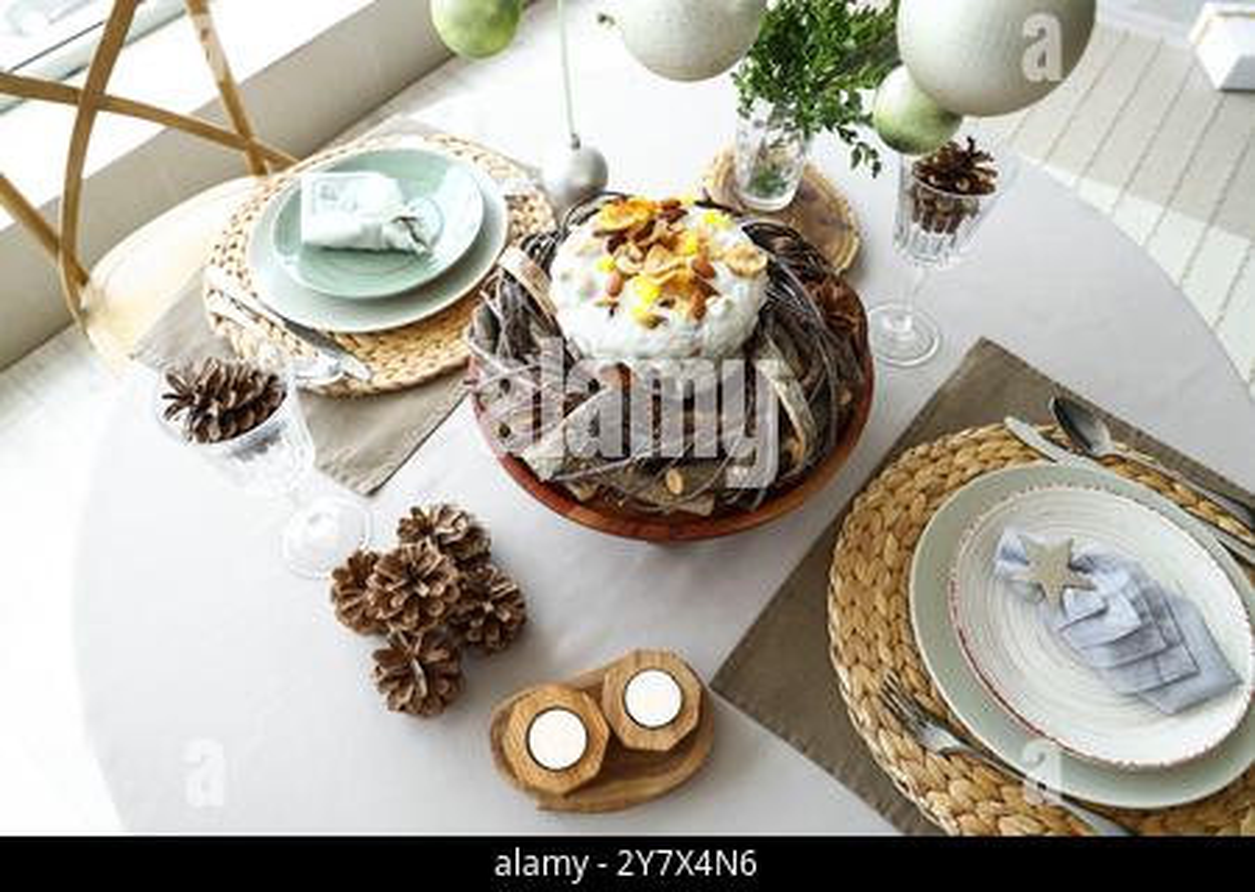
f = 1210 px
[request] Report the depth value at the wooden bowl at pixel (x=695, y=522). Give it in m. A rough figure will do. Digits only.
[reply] 0.88
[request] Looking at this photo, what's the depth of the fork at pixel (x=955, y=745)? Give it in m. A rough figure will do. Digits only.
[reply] 0.82
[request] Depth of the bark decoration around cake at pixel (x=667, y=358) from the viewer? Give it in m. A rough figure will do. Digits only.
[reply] 0.86
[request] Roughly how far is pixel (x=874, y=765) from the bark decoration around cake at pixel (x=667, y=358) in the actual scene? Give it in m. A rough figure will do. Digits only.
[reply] 0.32
